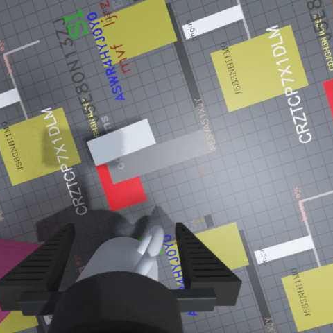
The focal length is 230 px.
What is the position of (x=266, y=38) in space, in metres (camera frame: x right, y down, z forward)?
(0.095, -0.123, 0.230)

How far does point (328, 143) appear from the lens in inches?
9.37

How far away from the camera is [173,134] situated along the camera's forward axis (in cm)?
23.4

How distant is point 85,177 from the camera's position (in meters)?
0.23

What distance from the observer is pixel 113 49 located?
227 millimetres

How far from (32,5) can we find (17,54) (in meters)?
0.05

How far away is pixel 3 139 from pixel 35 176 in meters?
0.05

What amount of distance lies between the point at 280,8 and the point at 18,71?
0.869 ft

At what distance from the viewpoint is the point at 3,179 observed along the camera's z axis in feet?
0.76

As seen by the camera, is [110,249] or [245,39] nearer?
[110,249]

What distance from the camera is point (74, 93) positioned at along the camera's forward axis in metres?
0.23

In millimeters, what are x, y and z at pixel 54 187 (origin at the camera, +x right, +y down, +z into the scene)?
(-118, 22, 234)

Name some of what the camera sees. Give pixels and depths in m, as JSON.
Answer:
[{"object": "block", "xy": [121, 142], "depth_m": 0.209}]

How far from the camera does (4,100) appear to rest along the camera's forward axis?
0.745 feet

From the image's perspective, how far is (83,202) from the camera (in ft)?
0.77

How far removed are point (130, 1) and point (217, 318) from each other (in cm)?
33.3

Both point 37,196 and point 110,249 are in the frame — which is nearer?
point 110,249
